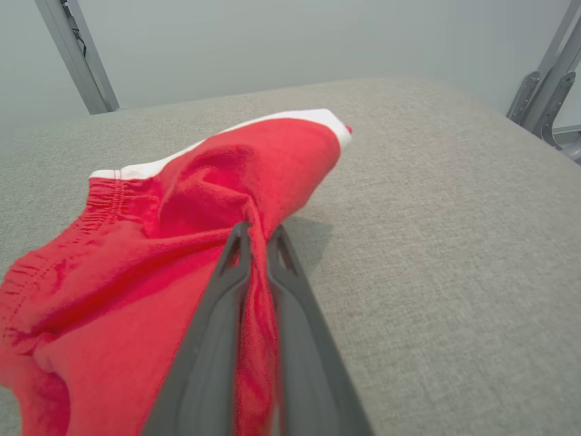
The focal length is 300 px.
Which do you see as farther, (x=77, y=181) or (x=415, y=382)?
(x=77, y=181)

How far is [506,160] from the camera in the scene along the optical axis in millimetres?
248

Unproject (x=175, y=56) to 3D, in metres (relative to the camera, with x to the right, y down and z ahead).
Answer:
(-0.229, -0.323, 0.556)

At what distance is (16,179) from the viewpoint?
0.717 feet

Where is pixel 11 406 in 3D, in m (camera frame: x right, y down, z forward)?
(-0.123, 0.084, 0.114)

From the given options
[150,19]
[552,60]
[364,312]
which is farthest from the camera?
[552,60]

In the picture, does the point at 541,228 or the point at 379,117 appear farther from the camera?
the point at 379,117

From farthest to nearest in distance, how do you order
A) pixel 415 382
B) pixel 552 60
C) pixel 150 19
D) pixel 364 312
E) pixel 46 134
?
pixel 552 60, pixel 150 19, pixel 46 134, pixel 364 312, pixel 415 382

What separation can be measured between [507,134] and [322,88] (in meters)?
0.192

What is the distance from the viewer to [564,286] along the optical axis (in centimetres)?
16.8

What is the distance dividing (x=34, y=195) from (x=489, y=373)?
0.304 meters

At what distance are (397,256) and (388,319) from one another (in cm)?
4.0

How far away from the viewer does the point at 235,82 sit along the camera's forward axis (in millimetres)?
617

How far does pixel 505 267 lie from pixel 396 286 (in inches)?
2.60

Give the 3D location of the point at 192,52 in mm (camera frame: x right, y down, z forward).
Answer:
(-195, -328, 559)

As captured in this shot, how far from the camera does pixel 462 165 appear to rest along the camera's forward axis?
0.239 meters

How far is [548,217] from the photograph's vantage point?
0.204 metres

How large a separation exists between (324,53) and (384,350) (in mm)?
627

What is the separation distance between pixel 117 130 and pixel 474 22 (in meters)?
0.739

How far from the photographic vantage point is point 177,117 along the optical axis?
0.973 feet

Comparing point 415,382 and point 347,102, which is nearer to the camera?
point 415,382

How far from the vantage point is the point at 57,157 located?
0.793 feet

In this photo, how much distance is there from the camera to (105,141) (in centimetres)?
26.0
